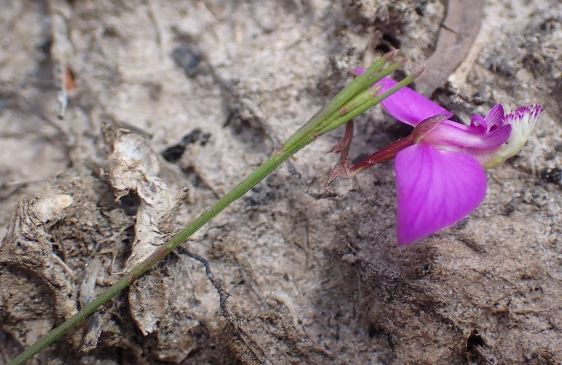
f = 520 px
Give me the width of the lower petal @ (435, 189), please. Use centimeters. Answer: 1.0
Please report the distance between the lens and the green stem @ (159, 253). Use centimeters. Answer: 6.3
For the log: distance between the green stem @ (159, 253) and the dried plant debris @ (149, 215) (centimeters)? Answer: 0.7
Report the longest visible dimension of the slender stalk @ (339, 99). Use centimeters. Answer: 1.7
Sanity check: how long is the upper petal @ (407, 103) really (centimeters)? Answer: 1.4
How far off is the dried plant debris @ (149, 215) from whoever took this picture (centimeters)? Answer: 6.7
